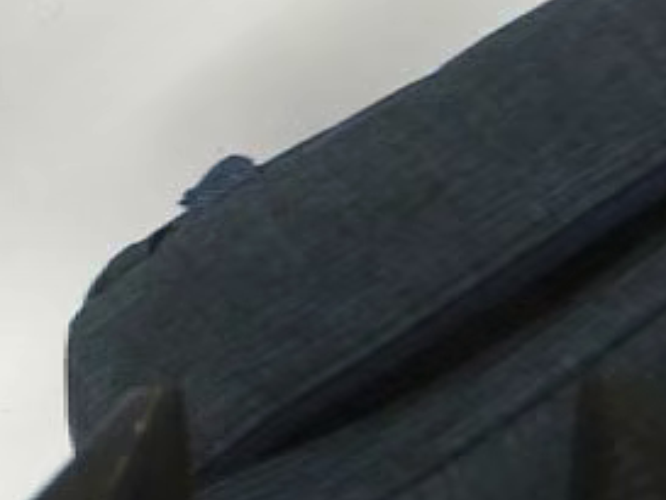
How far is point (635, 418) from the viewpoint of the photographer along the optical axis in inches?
4.20

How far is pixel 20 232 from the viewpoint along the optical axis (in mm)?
525

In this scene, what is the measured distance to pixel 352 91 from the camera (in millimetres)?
517

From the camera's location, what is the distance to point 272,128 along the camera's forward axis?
1.700ft

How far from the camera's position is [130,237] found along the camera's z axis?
508 mm

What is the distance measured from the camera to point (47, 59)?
0.573 meters

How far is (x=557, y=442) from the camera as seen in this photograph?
0.196 m

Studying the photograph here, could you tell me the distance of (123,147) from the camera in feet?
1.750

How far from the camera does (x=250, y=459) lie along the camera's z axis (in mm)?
203
